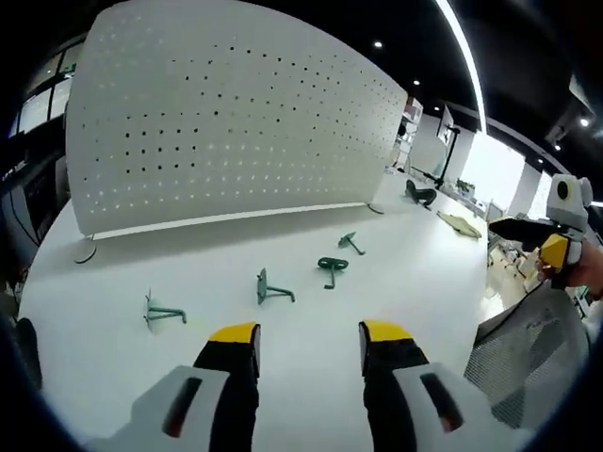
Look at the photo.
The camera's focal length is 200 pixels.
For the spot at (365, 211) and the spot at (416, 322), which is farther from the camera? Use a full sentence.
Ranking the spot at (365, 211) and the spot at (416, 322) by depth, the farther comes out as the spot at (365, 211).
How much farther away does the spot at (451, 211) sit than the spot at (425, 227)? Use a full sentence.
Seen from the camera, the spot at (451, 211) lies further off than the spot at (425, 227) by about 15.7 in.
What is the depth value of the spot at (379, 243)? Use a full sentence.
The estimated depth of the spot at (379, 243) from the camera is 15.4 in.
I'd like the distance from the camera to the spot at (355, 120). Use a full sentence.
The distance between the camera and the spot at (355, 120) comes out to 14.7 in.
Depth of the spot at (282, 370) from the viewer? Use a full sentence.
The spot at (282, 370) lies at roughly 5.7 in from the camera.
What is the true 3D distance from the spot at (379, 243) to the spot at (425, 227)? Use a full sentence.
A string stretched from the spot at (379, 243) to the spot at (425, 227) would measure 11.6 in.
